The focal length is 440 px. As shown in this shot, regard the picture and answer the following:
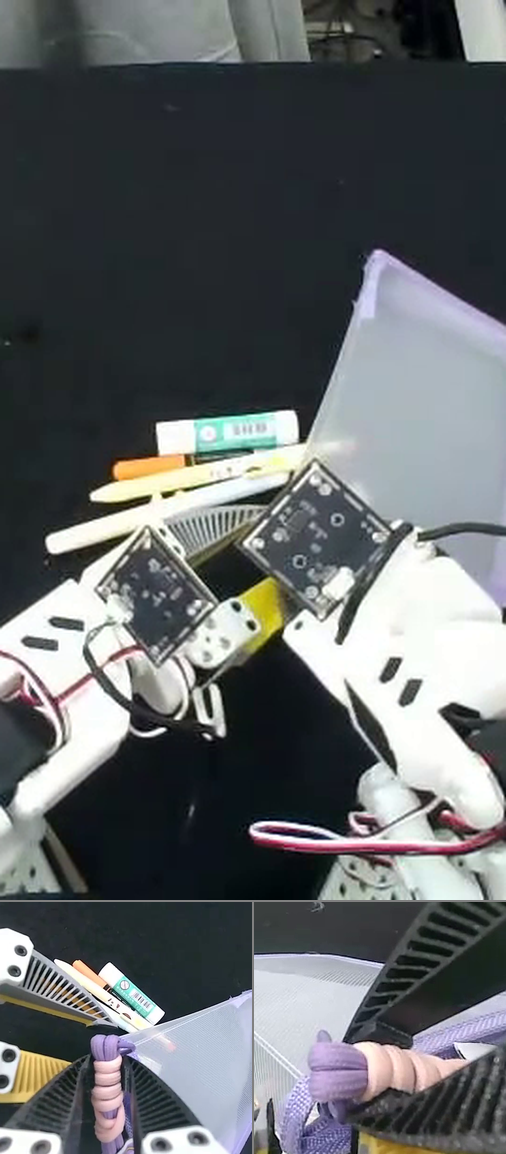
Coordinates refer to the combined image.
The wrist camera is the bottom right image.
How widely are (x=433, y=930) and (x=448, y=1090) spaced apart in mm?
37

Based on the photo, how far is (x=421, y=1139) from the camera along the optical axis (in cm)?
8.8

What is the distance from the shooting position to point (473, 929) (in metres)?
0.10

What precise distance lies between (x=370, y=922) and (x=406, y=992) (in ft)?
1.03

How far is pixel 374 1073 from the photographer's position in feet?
0.35

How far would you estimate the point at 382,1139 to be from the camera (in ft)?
0.34

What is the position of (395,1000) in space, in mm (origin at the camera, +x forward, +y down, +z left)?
(110, -7, -4)

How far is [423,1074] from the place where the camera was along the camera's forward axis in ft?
0.37

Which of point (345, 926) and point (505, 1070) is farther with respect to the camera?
point (345, 926)

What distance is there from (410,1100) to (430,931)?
0.04m

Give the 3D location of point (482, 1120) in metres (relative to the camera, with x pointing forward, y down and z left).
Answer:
(0.078, 0.016, -0.017)

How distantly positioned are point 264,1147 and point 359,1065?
3.5 centimetres

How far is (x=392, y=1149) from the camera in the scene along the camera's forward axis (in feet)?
0.34

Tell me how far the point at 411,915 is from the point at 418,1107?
1.131 feet

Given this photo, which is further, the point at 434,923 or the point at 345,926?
the point at 345,926

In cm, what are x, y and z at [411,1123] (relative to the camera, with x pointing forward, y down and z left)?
(9.2, 2.0, -0.6)

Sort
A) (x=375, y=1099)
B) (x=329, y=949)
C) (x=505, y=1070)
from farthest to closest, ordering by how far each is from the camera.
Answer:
(x=329, y=949) > (x=375, y=1099) > (x=505, y=1070)

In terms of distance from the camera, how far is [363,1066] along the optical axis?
0.351 ft

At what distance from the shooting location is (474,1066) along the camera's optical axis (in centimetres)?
8.5

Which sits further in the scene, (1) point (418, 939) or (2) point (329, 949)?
(2) point (329, 949)

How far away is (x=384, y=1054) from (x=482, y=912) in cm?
4.0

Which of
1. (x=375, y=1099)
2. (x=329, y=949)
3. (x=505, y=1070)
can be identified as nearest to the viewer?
(x=505, y=1070)

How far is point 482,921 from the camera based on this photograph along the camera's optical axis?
0.313 feet
